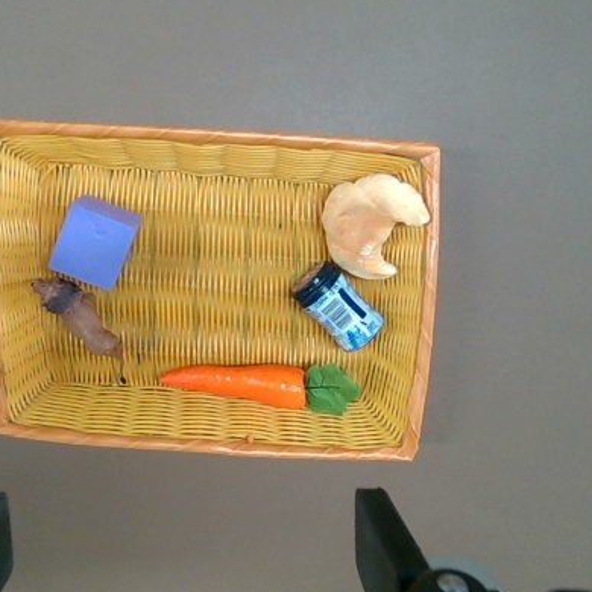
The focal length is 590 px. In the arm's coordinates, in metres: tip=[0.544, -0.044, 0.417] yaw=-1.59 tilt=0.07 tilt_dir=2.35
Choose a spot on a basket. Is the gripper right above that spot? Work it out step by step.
Basket: at (228, 202)
Going straight down, the gripper lands at: (229, 275)
Error right in the image ≈ 0.001 m
Error up in the image ≈ 0.070 m
Image right, in the arm's axes = (cos(yaw), sin(yaw)) = (cos(-1.59), sin(-1.59)) = (-0.019, -1.000)
Image up, in the arm's axes = (-sin(yaw), cos(yaw)) = (1.000, -0.019)
Move = error right × image right + error up × image up = 0.001 × (-0.019, -1.000) + 0.070 × (1.000, -0.019) = (0.070, -0.002) m
Goal = tip + move = (0.544, -0.044) + (0.070, -0.002) = (0.614, -0.046) m
Length of the move = √(0.070² + (-0.002)²) = 0.070 m
Lined up (within 0.02 m)? 0.070 ≥ 0.02, so no
